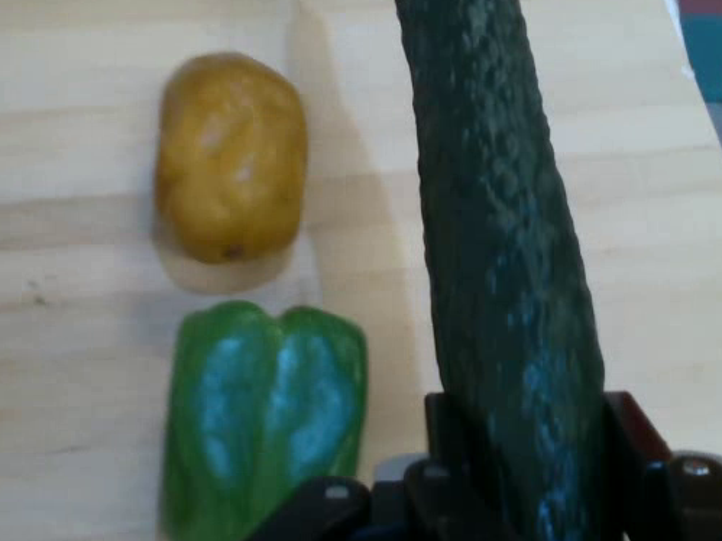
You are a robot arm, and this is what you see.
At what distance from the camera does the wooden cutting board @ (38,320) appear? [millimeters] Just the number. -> 349
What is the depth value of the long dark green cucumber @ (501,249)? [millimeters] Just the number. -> 168
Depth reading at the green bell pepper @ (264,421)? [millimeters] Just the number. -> 258
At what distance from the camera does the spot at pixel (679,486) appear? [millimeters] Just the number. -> 126
